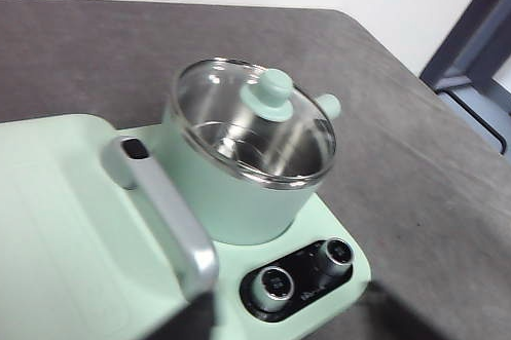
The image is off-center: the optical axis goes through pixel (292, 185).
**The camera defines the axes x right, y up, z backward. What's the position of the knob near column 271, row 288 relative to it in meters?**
(-0.017, -0.084, -0.382)

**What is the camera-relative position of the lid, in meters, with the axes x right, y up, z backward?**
(-0.045, 0.065, -0.419)

